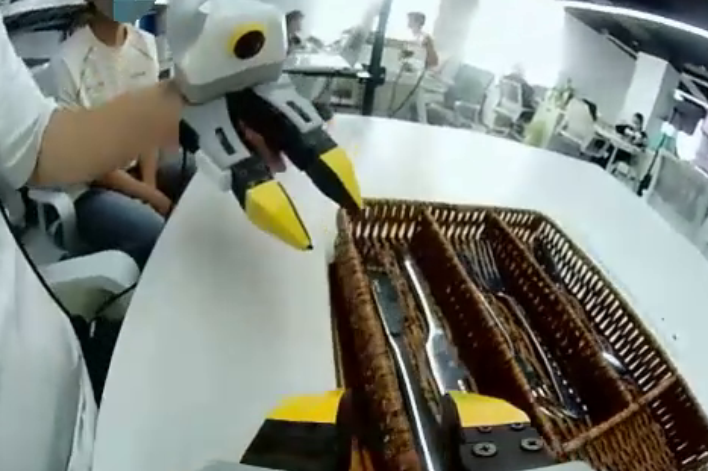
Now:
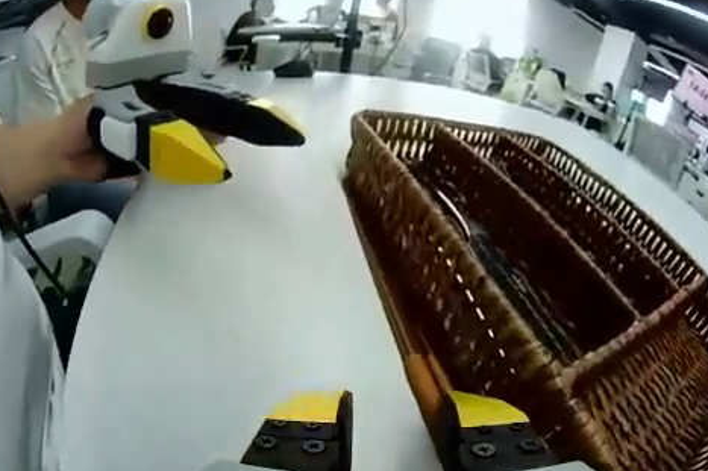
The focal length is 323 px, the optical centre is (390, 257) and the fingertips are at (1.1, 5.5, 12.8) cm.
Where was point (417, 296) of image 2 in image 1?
[366, 397]
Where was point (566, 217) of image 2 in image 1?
[542, 308]
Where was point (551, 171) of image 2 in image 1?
[531, 261]
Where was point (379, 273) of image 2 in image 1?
[340, 368]
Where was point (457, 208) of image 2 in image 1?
[428, 302]
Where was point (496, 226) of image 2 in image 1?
[459, 327]
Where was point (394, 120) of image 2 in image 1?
[382, 206]
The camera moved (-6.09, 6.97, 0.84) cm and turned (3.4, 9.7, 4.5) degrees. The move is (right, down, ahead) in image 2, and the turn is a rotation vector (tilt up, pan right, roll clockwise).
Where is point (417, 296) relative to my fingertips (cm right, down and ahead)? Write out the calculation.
Match in image 1: (366, 397)
Lens distortion: too large to triangulate
Depth ~ 16.6 cm
Right of the camera = (x - centre x) * depth / focal length = (417 - 390) * 16.6 / 323 = 1.4 cm
Down from the camera = (y - centre y) * depth / focal length = (296 - 257) * 16.6 / 323 = 2.0 cm
From the fingertips = (right, down, depth) - fingertips = (1.4, 2.0, 16.6) - (1.1, 5.5, 12.8) = (0.3, -3.5, 3.8) cm
Between the fingers? no
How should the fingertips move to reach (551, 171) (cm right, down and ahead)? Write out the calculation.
Match in image 1: (531, 261)
Lens distortion: too large to triangulate
Depth ~ 26.1 cm
Right of the camera ~ 14.6 cm
Down from the camera ~ -7.9 cm
From the fingertips = (right, down, depth) - fingertips = (14.6, -7.9, 26.1) - (1.1, 5.5, 12.8) = (13.5, -13.4, 13.3) cm
Between the fingers? no
